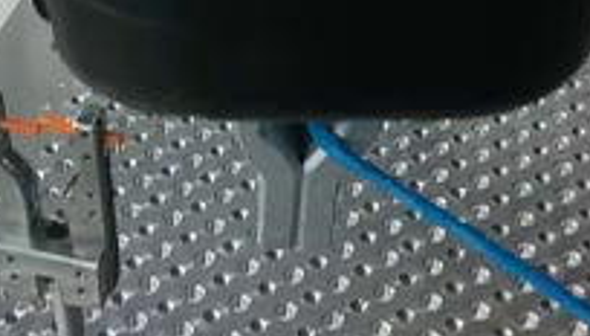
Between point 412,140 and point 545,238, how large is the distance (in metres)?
0.083

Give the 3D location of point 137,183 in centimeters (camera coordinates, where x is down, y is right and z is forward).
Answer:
(0.8, -7.7, 42.3)

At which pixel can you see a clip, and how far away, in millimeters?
[47, 230], 232 millimeters

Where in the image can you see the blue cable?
[545,288]

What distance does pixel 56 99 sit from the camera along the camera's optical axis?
45.8cm

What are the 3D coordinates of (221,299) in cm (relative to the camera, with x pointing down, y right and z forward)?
(5.7, -3.2, 37.5)

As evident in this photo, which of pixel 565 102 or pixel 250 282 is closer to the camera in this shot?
pixel 250 282

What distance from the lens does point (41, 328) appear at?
14.01 inches

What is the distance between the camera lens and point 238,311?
0.372 metres

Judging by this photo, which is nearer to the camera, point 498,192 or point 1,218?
point 1,218

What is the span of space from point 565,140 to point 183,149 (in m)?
0.199

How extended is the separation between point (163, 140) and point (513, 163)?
0.177m

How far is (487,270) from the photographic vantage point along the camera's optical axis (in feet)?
1.316

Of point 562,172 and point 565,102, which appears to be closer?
point 562,172

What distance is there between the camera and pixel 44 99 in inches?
18.01

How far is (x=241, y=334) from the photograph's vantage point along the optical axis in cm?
36.3

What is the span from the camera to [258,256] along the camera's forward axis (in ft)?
1.295

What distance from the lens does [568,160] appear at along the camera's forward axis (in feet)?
1.504

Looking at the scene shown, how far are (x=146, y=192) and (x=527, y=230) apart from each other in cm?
18.1
